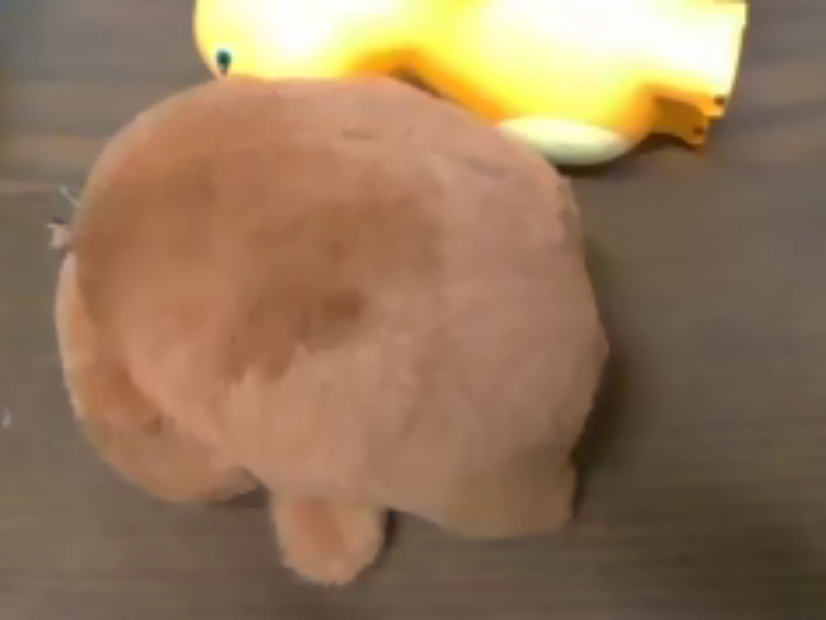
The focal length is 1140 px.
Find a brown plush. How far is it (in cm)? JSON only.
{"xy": [327, 338], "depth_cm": 19.0}
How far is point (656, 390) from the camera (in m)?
0.26
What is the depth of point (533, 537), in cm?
23.8
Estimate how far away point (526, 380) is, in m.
0.20
